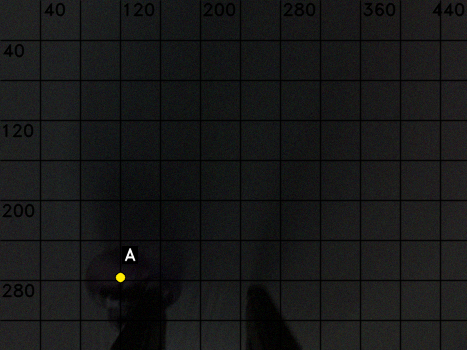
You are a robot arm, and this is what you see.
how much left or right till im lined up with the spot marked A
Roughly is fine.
1in to the left, approximately.
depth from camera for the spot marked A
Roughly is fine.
The spot marked A sits about 3in away.
